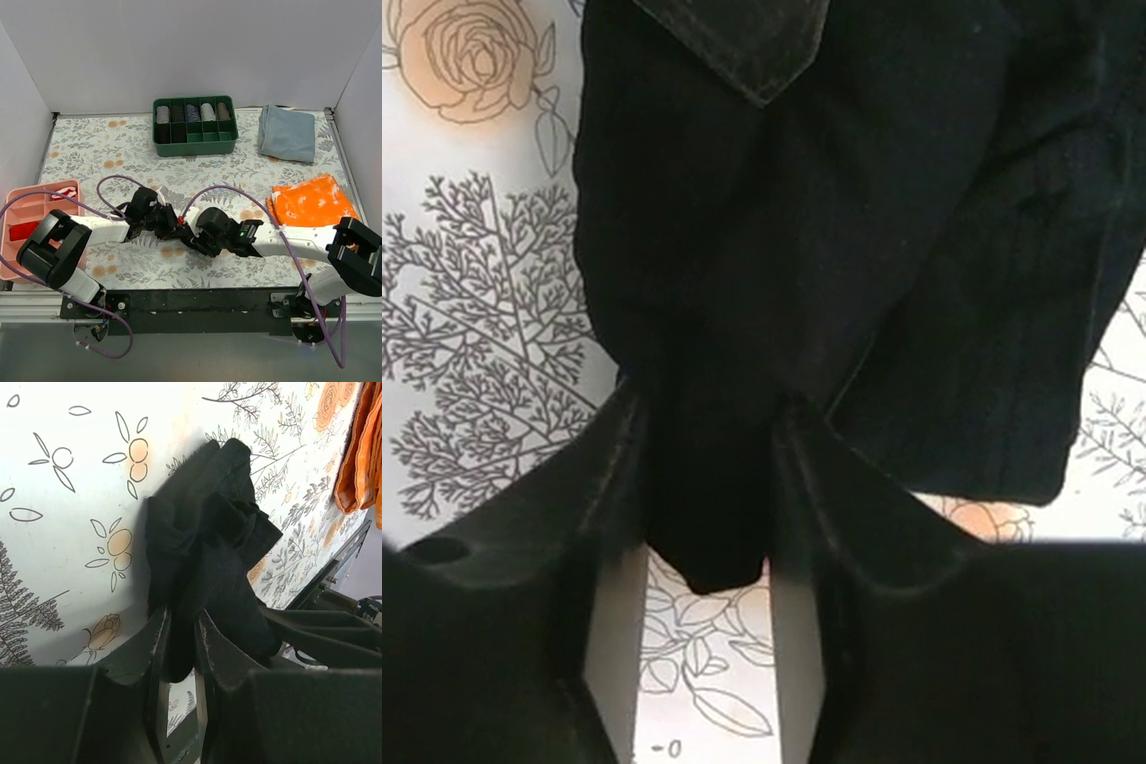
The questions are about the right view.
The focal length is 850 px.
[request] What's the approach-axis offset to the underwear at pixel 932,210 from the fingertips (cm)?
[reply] 1.4 cm
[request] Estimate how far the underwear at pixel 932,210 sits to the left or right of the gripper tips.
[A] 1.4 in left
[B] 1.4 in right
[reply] B
